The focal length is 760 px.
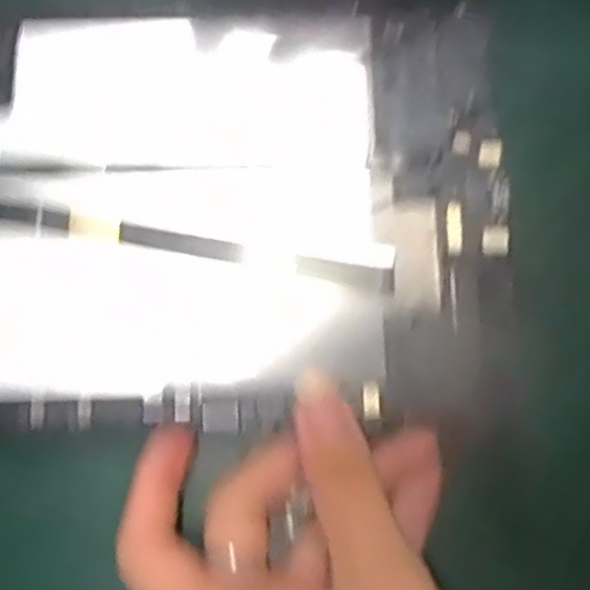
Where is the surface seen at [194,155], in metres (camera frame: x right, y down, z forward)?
(-0.036, -0.051, 0.271)

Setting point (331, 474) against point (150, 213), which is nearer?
point (331, 474)

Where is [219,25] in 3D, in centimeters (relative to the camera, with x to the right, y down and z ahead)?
(-2.9, -10.2, 27.9)

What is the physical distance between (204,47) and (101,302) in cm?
10.2

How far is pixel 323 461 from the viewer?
233mm

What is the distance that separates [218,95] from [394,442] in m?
0.137

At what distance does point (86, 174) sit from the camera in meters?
0.271

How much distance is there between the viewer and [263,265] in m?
0.263

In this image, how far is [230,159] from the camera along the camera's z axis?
270mm

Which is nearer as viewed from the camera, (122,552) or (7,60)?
(122,552)

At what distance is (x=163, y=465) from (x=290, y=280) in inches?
2.99

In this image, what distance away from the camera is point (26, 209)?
0.267m

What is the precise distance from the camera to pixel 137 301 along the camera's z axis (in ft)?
0.847

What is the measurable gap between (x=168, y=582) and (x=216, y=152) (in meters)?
0.139

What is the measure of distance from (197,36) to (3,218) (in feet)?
0.320

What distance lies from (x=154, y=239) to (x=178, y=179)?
23mm

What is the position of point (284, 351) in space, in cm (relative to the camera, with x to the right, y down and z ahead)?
(-0.4, 1.7, 25.2)

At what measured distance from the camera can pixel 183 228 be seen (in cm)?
26.8

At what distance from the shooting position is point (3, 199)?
0.267 meters

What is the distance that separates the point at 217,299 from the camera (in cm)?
26.0
